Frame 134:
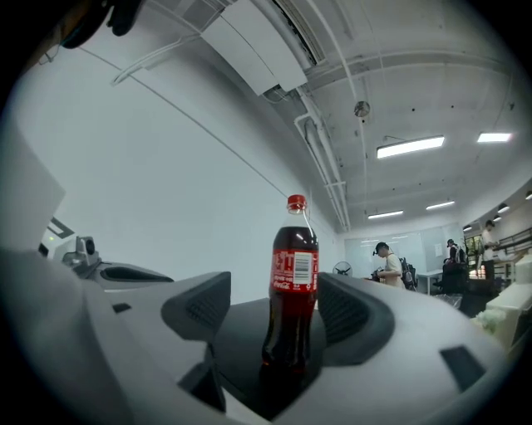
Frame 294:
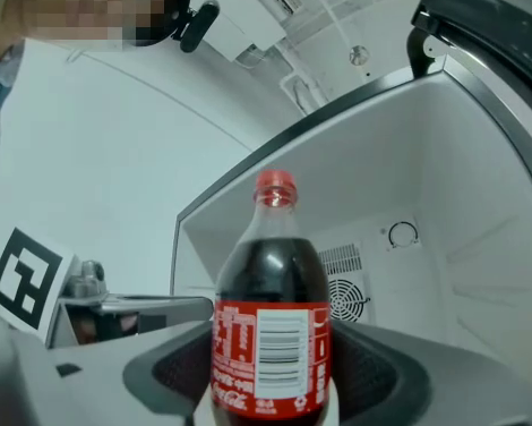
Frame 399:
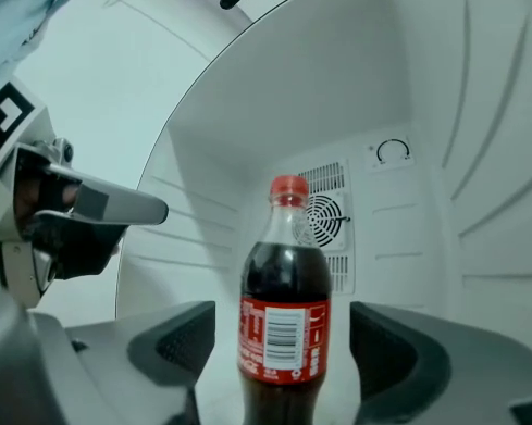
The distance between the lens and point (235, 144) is 0.30 m.
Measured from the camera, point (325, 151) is 0.26 m away.
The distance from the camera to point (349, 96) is 0.18 m.
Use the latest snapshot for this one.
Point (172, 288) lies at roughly 0.23 m from the camera.
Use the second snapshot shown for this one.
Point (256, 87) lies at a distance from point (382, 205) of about 2.18 m.
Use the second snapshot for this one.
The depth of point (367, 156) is 0.15 m.
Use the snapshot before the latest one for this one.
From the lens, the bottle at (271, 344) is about 0.05 m away.
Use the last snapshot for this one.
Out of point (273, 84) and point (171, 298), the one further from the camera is point (171, 298).
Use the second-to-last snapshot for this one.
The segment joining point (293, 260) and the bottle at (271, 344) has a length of 0.04 m.
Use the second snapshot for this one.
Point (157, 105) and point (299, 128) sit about 1.03 m from each other.
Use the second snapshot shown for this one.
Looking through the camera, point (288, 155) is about 0.16 m away.
